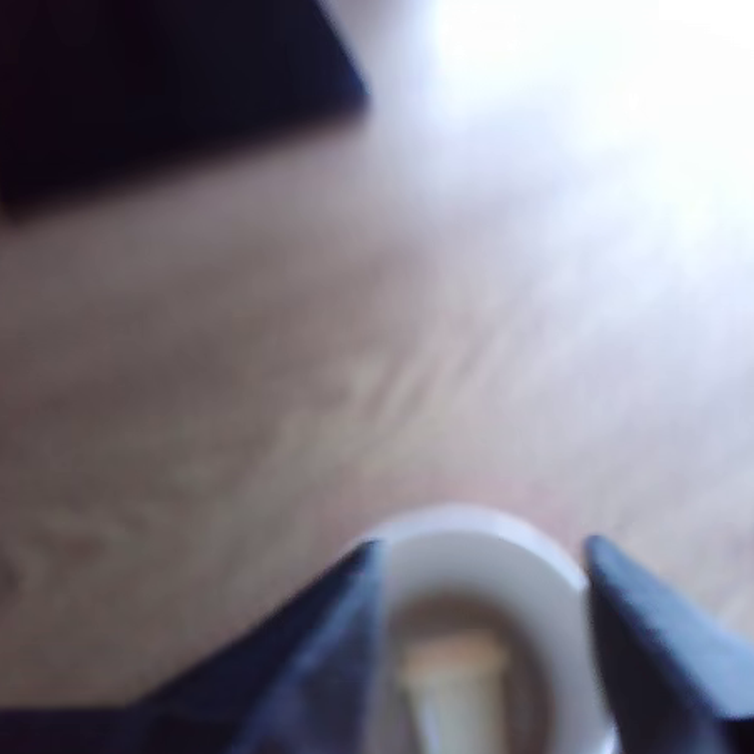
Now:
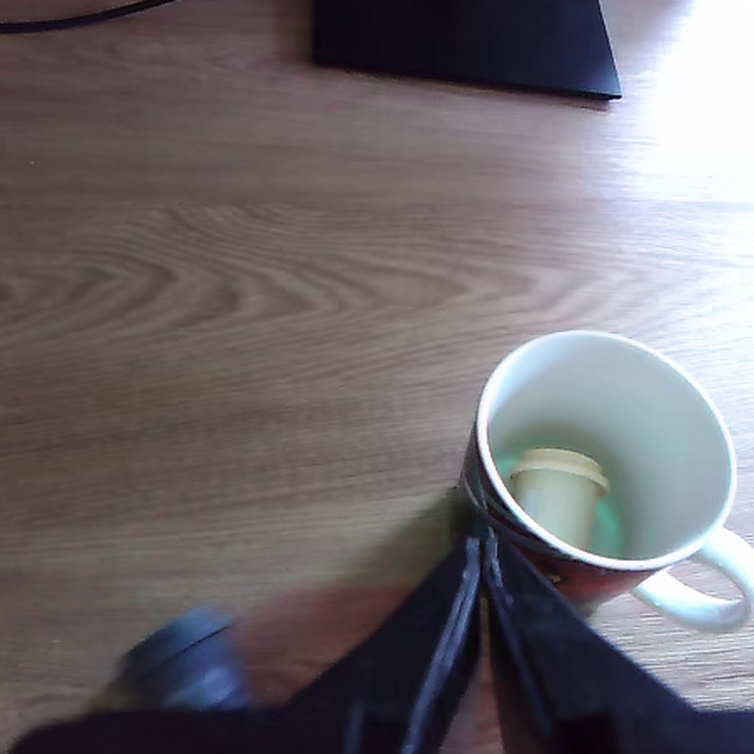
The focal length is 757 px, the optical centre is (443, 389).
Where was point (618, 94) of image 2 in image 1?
[371, 106]
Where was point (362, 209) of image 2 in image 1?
[126, 386]
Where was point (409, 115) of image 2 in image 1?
[143, 237]
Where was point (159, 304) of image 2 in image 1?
out of view
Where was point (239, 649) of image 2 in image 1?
out of view
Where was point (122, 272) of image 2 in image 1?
out of view
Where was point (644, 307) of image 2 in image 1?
[482, 367]
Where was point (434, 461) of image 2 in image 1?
hidden
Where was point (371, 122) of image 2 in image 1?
[101, 265]
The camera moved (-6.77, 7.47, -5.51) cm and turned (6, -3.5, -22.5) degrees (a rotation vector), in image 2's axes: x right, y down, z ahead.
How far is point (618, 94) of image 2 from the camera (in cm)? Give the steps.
Same point in image 1: (371, 106)
Lens distortion: small
Without the rotation = (371, 106) rotated by (-6, 3.5, 22.5) degrees = (513, 194)
Disparity in x = 513 - 618 = -105 px
Pixels from centre = 513 - 443 = 70 px
Depth = (focal length * move right - pixels from centre * move ahead) / disparity = (757 * (-6.77) - 70 * (-5.51)) / (-105) = (-5124.89 - (-385.7)) / (-105) = -4739.19 / (-105) = 45.1 cm
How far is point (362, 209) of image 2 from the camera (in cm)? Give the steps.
Same point in image 1: (126, 386)
Lens distortion: small
Without the rotation = (126, 386) rotated by (-6, 3.5, 22.5) degrees = (188, 353)
Disparity in x = 188 - 362 = -174 px
Pixels from centre = 188 - 443 = -255 px
Depth = (focal length * move right - pixels from centre * move ahead) / disparity = (757 * (-6.77) - (-255) * (-5.51)) / (-174) = (-5124.89 - 1405.05) / (-174) = -6529.94 / (-174) = 37.5 cm
